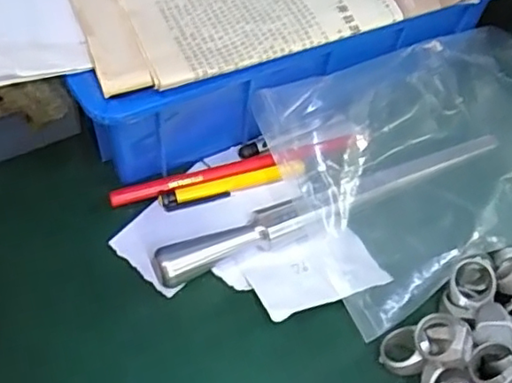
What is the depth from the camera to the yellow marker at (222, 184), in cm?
35.7
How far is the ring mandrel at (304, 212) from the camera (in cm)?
34.4
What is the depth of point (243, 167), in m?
0.357
